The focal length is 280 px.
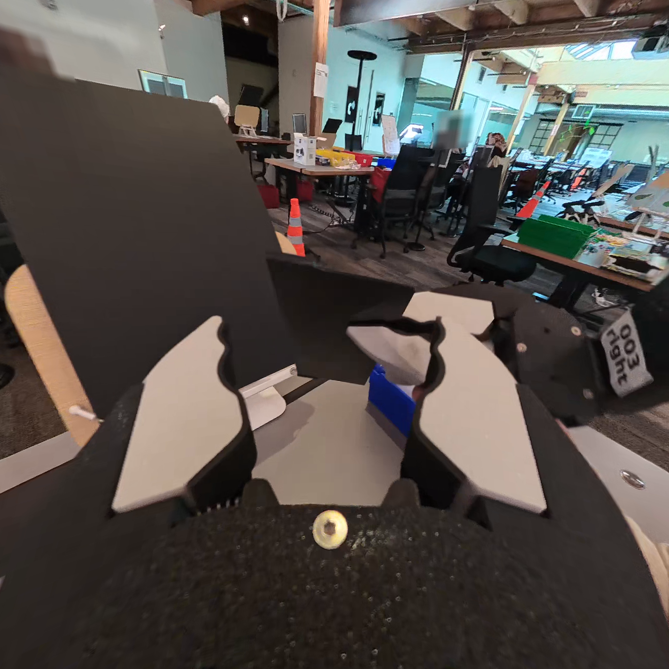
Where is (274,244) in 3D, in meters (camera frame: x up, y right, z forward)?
(0.142, -0.095, 0.442)

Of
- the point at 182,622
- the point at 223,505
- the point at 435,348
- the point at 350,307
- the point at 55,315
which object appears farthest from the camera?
the point at 55,315

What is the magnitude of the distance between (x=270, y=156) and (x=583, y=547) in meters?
4.94

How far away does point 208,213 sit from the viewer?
39.5 centimetres

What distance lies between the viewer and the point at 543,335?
0.17 metres

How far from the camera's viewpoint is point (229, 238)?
1.328ft

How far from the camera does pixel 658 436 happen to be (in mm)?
1445

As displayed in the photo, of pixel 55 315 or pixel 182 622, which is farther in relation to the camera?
pixel 55 315

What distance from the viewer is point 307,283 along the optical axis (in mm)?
148

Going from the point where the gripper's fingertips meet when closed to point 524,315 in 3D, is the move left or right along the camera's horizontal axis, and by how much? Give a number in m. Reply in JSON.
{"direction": "right", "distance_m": 0.122}

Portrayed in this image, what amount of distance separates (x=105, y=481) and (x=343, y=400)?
1.756ft

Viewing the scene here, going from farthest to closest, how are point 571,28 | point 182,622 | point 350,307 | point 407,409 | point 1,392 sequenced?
point 571,28, point 1,392, point 407,409, point 350,307, point 182,622

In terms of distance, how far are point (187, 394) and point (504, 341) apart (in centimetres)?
18.2

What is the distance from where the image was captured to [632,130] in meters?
4.82

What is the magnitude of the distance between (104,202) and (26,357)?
5.769ft

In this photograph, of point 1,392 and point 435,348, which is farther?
point 1,392

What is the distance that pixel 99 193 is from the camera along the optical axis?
328mm

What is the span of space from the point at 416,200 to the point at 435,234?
3.842 ft

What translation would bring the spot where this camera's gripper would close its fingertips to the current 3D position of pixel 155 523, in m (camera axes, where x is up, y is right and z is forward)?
(-0.046, -0.033, -0.090)

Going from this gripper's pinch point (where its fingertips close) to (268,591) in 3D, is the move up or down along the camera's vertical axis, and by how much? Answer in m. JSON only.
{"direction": "down", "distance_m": 0.048}

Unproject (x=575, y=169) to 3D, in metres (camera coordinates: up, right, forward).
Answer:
(2.920, 4.279, 4.978)

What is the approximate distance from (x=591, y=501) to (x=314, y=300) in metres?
0.13

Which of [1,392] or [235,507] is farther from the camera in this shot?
[1,392]

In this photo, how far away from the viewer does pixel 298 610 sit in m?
0.04

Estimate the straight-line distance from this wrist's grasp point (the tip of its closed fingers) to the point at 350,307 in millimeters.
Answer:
24

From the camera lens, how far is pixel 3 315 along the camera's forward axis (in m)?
1.66

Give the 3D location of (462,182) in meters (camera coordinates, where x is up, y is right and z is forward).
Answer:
(2.182, 1.837, 4.027)
